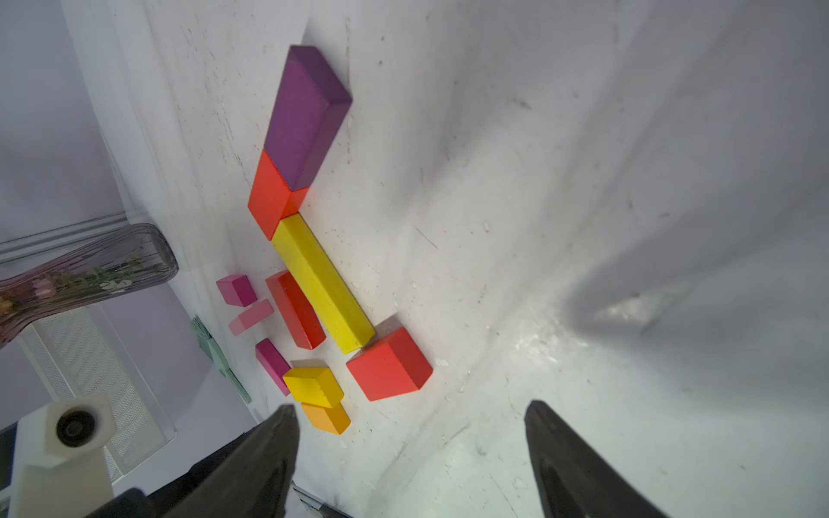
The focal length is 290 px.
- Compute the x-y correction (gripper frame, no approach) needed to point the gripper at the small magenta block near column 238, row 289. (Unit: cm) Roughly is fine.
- left: 18 cm, then down: 8 cm
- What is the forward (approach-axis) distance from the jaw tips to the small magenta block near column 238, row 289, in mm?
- 190 mm
